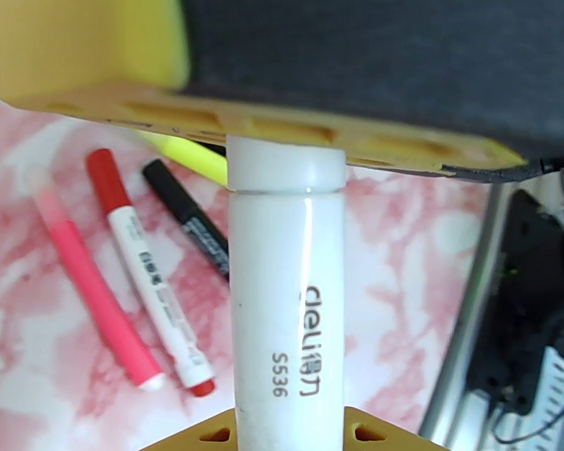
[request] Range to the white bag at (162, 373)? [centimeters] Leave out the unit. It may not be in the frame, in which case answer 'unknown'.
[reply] unknown
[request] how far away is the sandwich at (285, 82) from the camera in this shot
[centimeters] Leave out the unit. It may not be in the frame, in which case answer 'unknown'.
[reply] unknown
